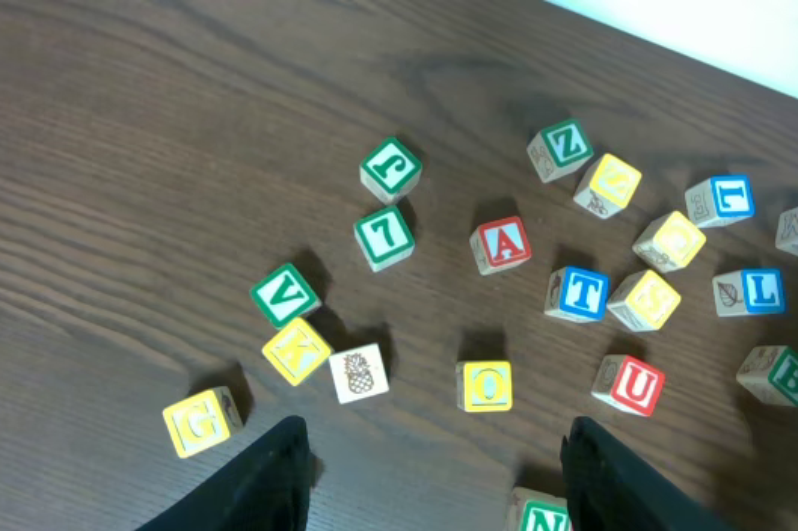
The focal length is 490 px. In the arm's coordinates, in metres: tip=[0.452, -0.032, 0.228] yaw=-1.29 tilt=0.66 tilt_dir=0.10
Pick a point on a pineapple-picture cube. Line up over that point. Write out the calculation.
Pineapple-picture cube: pixel (358, 368)
Where the gripper would land: (381, 393)
Error right in the image ≈ -0.015 m
Error up in the image ≈ 0.015 m
Image right, in the arm's axes = (cos(yaw), sin(yaw)) = (cos(-1.29), sin(-1.29)) = (0.277, -0.961)
Image up, in the arm's axes = (-sin(yaw), cos(yaw)) = (0.961, 0.277)
Move = error right · image right + error up · image up = -0.015 · (0.277, -0.961) + 0.015 · (0.961, 0.277) = (0.010, 0.019) m
Goal = tip + move = (0.452, -0.032) + (0.010, 0.019) = (0.462, -0.013) m
Distance to move = √(0.010² + 0.019²) = 0.021 m
Lined up before the move (within 0.02 m)? 0.021 ≥ 0.02, so no
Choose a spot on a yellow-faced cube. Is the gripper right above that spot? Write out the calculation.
Yellow-faced cube: pixel (297, 352)
Where the gripper would land: (381, 393)
Error right in the image ≈ -0.050 m
Error up in the image ≈ 0.024 m
Image right, in the arm's axes = (cos(yaw), sin(yaw)) = (cos(-1.29), sin(-1.29)) = (0.277, -0.961)
Image up, in the arm's axes = (-sin(yaw), cos(yaw)) = (0.961, 0.277)
Move = error right · image right + error up · image up = -0.050 · (0.277, -0.961) + 0.024 · (0.961, 0.277) = (0.009, 0.055) m
Goal = tip + move = (0.452, -0.032) + (0.009, 0.055) = (0.461, 0.023) m
Distance to move = √(0.009² + 0.055²) = 0.056 m
Lined up (within 0.02 m)? 0.056 ≥ 0.02, so no
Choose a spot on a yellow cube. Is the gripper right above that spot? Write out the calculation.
Yellow cube: pixel (484, 385)
Where the gripper would land: (381, 393)
Error right in the image ≈ 0.064 m
Error up in the image ≈ 0.005 m
Image right, in the arm's axes = (cos(yaw), sin(yaw)) = (cos(-1.29), sin(-1.29)) = (0.277, -0.961)
Image up, in the arm's axes = (-sin(yaw), cos(yaw)) = (0.961, 0.277)
Move = error right · image right + error up · image up = 0.064 · (0.277, -0.961) + 0.005 · (0.961, 0.277) = (0.023, -0.060) m
Goal = tip + move = (0.452, -0.032) + (0.023, -0.060) = (0.475, -0.092) m
Distance to move = √(0.023² + (-0.060)²) = 0.064 m
Lined up (within 0.02 m)? 0.064 ≥ 0.02, so no
